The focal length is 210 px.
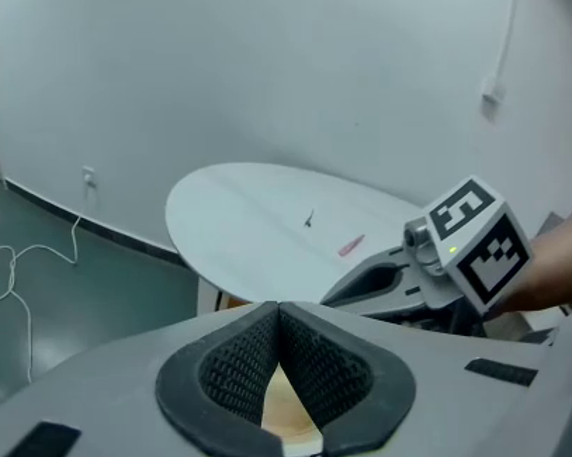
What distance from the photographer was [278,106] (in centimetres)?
68.5

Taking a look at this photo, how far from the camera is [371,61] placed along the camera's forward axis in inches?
22.89

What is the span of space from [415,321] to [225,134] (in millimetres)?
805

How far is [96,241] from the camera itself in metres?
1.032

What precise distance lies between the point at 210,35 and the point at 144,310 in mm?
1228

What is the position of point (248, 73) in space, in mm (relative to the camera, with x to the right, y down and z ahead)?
(-130, -545, 624)

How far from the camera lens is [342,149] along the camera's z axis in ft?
2.497

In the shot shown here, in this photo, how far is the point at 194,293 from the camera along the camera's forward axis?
42.57 inches

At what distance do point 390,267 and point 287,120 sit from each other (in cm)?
66.8

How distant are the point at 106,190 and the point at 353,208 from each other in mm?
1200

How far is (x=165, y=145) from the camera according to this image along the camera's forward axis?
776mm

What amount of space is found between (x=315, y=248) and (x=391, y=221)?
0.346 meters

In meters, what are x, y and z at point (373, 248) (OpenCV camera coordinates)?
(0.198, 0.047, 0.472)

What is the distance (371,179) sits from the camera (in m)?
0.818

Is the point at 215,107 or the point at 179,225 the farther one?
the point at 215,107

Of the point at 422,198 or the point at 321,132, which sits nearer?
the point at 321,132

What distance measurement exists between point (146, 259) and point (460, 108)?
1.712m

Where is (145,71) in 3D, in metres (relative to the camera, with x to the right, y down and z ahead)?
(-0.563, -0.618, 0.605)

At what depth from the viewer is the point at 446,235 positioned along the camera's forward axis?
0.485 feet

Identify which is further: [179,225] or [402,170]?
[402,170]

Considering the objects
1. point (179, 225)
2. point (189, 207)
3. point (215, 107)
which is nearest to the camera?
point (179, 225)

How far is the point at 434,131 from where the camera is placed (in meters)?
0.699

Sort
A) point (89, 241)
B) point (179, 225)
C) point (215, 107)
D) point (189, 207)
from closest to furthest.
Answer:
point (179, 225), point (189, 207), point (215, 107), point (89, 241)
